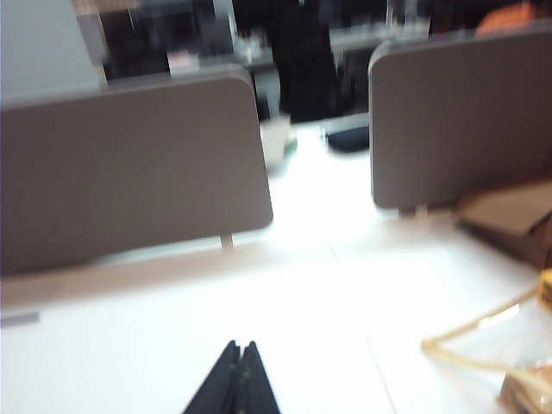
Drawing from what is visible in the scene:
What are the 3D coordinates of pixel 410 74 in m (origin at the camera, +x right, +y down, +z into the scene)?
(0.217, -0.219, 0.658)

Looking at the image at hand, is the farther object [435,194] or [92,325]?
[435,194]

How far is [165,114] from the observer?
25.27 inches

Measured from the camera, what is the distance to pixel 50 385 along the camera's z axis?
1.773ft

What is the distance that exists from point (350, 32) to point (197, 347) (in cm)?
230.7

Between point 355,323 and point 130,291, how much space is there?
1.311 ft

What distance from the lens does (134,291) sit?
2.303 ft

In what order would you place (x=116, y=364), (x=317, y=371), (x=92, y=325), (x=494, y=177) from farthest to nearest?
(x=494, y=177) > (x=92, y=325) > (x=116, y=364) > (x=317, y=371)

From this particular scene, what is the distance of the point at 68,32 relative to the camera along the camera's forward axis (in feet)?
7.571

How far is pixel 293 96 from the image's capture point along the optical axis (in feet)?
7.459

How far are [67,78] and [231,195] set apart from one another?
2216 mm

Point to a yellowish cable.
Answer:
(470, 362)

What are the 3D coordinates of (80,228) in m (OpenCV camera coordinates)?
(-0.372, 0.041, 0.732)

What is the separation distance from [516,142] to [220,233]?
0.593 m

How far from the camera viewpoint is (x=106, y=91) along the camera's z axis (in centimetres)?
61.7

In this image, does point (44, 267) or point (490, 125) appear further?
point (44, 267)

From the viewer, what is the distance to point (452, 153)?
0.747 m

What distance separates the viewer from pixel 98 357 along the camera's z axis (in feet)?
1.886
